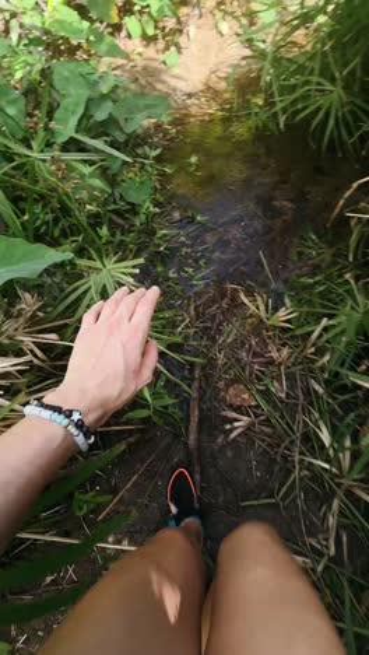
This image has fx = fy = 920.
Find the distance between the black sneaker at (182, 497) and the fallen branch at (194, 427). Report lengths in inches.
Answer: About 8.1 in.
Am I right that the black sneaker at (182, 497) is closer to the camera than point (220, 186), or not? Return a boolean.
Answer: True
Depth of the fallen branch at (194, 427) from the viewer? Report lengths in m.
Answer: About 2.552 m.
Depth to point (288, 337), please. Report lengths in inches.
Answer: About 102.5 in.
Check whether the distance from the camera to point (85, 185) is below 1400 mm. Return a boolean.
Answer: False
